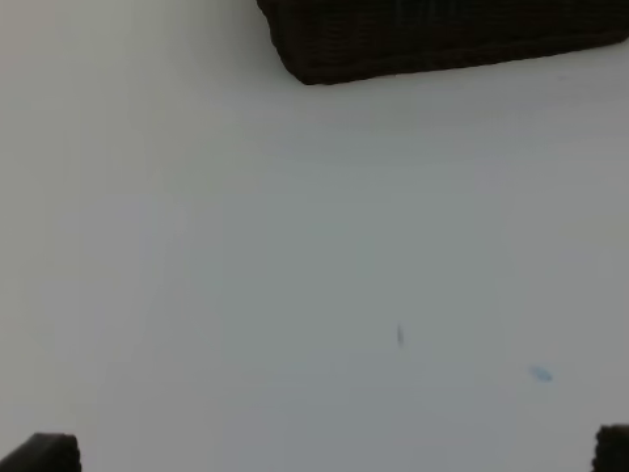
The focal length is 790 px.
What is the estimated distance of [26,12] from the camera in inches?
22.47

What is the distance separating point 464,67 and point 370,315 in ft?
0.65

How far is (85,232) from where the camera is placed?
0.44 m

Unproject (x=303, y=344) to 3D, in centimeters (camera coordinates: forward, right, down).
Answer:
(38.2, -0.5, 5.2)

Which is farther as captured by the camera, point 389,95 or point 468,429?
point 389,95

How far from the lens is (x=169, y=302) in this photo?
404 millimetres

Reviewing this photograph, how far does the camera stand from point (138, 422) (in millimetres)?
361

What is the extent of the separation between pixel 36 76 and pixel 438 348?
324 mm

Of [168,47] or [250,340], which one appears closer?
[250,340]

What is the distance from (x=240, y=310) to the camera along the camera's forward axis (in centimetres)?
39.8

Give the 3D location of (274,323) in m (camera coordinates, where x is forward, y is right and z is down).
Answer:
(0.391, -0.020, 0.043)

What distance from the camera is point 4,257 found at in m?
0.43

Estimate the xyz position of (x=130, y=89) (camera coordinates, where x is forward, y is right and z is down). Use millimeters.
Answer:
(513, -118, -93)

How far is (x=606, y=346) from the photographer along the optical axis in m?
0.37

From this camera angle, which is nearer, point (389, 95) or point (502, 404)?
point (502, 404)

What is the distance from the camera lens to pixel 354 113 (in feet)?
1.60

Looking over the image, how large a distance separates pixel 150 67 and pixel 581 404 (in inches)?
13.34

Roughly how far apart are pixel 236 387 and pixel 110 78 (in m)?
0.25

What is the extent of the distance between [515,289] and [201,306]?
15.8 centimetres

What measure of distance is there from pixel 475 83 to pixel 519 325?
0.18 metres

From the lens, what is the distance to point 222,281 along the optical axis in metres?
0.41
